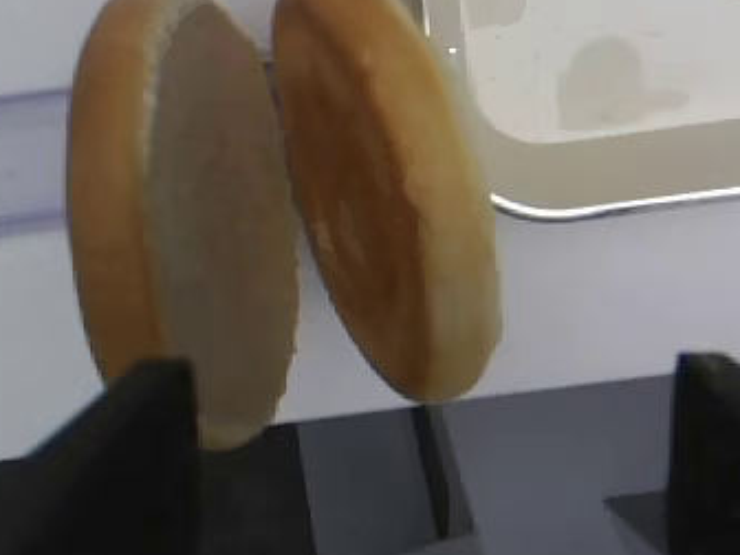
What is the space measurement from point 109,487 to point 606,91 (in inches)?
7.36

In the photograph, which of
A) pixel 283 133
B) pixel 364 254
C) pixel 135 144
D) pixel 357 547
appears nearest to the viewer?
pixel 135 144

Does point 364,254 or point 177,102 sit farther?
point 364,254

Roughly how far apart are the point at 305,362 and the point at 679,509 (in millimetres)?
179

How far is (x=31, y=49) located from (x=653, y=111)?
14.7 centimetres

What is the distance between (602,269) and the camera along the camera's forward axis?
275 millimetres

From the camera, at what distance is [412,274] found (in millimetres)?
187

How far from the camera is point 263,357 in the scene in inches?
8.70

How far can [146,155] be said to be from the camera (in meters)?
0.172

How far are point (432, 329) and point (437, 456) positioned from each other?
1.419ft

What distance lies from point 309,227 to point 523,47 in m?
0.066

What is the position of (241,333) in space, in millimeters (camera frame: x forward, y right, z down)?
(210, -25, 11)

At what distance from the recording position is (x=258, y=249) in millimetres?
228

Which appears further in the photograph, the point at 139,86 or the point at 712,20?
the point at 712,20

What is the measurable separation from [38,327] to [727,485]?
0.217 m

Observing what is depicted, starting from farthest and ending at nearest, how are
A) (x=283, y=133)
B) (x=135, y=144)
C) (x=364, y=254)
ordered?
(x=283, y=133)
(x=364, y=254)
(x=135, y=144)

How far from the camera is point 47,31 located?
25.0 cm

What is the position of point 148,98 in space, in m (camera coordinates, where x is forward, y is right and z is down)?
(0.174, -0.036, -0.029)

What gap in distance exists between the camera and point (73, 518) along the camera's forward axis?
0.290 ft

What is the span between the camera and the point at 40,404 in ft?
0.962

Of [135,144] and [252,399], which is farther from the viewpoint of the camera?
[252,399]

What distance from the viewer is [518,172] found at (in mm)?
249

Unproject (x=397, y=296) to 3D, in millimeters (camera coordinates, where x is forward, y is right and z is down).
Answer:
(199, 5, 3)
